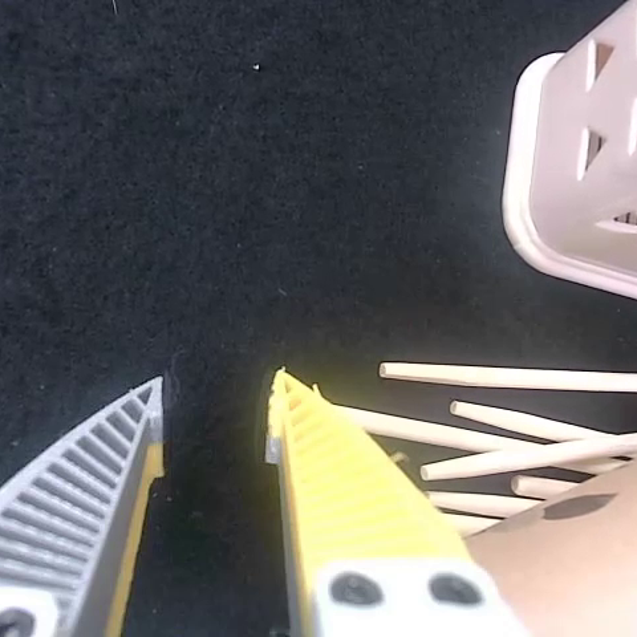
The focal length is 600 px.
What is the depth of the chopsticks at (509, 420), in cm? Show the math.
Physical span: about 3.8 cm
Edge pixels: (450, 406), (580, 437)
Span in pixels = sqrt((580 - 450)^2 + (437 - 406)^2) = 134 px
Distance = focal length * physical span / span in pixels = 600 * 3.8 / 134 = 17.0 cm
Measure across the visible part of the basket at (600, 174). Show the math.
Physical span: about 6.7 cm
Edge pixels: (587, 35), (587, 284)
Span in pixels = 284 - 35 = 249 px
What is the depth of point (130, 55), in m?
0.16
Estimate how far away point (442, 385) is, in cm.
16.4
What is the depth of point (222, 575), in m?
0.15
